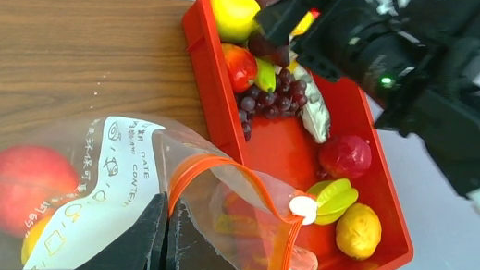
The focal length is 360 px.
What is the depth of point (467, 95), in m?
0.25
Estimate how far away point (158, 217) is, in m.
0.12
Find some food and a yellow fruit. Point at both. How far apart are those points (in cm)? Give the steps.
Food: pixel (346, 155), depth ~ 53.5 cm
Yellow fruit: pixel (358, 231), depth ~ 52.7 cm
Offset in the image plane ~ 11.2 cm
Depth offset = 53.5 - 52.7 = 0.8 cm
Straight-line distance = sqrt(offset in the image plane**2 + depth offset**2) = sqrt(11.2**2 + 0.8**2) = 11.2 cm
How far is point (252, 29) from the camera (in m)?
0.47
